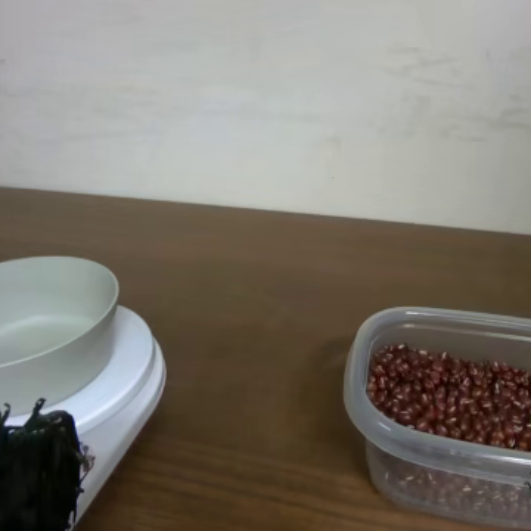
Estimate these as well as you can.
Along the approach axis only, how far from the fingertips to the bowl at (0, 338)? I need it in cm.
20.0cm
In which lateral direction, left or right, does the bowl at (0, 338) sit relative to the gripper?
left
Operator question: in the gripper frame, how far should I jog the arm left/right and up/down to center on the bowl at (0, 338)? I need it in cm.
21.6cm left and 10.9cm down
